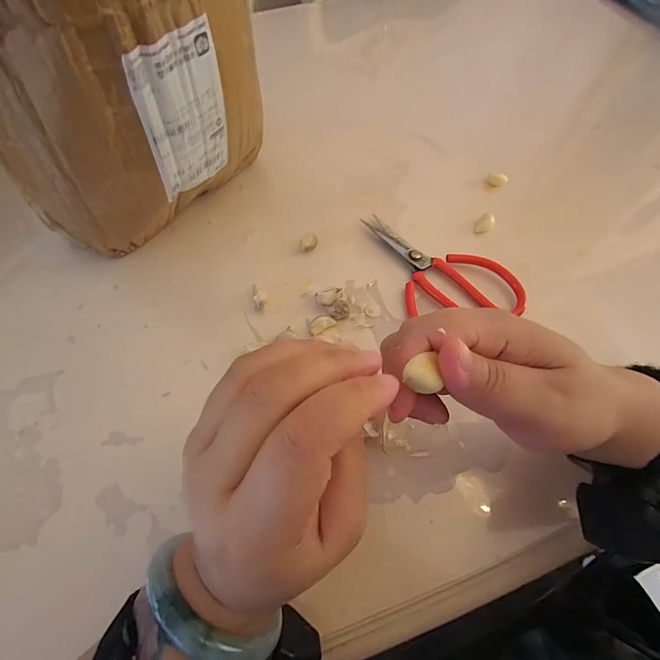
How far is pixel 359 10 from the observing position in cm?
83.3

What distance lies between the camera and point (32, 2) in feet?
0.55

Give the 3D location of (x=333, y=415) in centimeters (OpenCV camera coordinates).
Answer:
(0.1, 2.7, 10.9)

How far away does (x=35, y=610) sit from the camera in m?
0.23

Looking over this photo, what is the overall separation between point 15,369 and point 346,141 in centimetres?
107.5

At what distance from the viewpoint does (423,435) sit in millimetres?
272

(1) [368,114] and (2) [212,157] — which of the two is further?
(1) [368,114]

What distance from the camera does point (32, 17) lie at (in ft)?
0.57

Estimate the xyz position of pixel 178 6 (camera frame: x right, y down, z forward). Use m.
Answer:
(-0.092, -0.195, 0.207)

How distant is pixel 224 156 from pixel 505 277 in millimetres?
296

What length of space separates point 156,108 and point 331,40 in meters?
0.85

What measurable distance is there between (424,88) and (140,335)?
1167mm

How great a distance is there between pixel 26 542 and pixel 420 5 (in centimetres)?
125.4

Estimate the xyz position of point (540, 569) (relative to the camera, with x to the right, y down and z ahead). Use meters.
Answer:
(0.142, 0.161, 0.231)

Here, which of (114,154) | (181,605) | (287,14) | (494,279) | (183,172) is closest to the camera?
(181,605)

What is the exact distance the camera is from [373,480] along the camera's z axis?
10.17 inches

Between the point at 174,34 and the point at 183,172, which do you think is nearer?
the point at 174,34

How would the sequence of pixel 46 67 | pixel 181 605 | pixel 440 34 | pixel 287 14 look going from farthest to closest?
pixel 440 34
pixel 287 14
pixel 46 67
pixel 181 605

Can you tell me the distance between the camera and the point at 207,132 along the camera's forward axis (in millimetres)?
285

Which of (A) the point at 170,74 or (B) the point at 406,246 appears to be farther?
(B) the point at 406,246

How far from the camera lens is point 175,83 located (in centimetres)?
23.4

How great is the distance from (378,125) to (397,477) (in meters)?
1.16

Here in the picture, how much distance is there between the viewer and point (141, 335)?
0.32m
